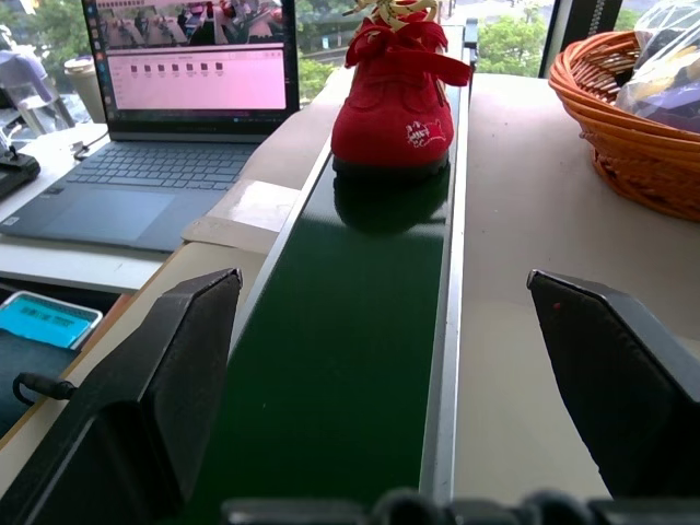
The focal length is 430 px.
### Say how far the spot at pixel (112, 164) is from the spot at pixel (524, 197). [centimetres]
54.5

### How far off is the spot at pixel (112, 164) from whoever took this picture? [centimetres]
60.3

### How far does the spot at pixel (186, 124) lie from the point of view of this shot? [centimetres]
63.1

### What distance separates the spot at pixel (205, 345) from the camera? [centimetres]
7.9

